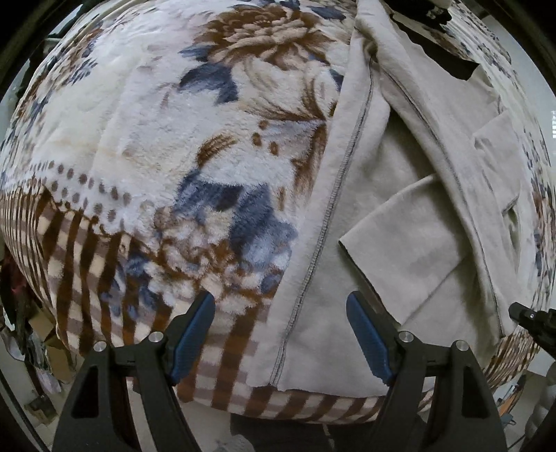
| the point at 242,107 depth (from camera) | 11.1 in |
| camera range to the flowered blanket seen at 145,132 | 10.7 in |
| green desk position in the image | Not in frame |
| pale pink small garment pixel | Pale pink small garment not visible |
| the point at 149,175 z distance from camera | 10.7 in |
